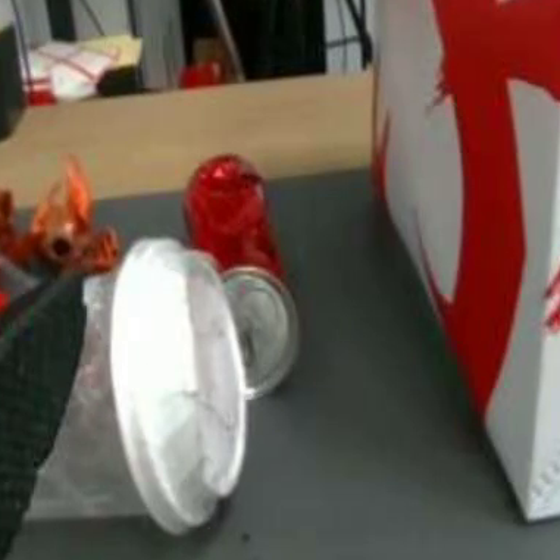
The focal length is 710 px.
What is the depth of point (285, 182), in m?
0.564
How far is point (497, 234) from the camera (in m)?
0.286
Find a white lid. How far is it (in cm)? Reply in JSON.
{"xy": [177, 356], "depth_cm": 26.9}
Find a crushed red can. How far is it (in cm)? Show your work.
Location: (225, 202)
Endpoints: (188, 230), (268, 213)
Apparent size = √((268 − 188)² + (230 − 213)²) = 82 px
Physical size ≈ 5.0 cm
Distance from the camera = focal length × physical size / apparent size = 710 × 5.0 / 82 = 43.3 cm
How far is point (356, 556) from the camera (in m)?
0.286
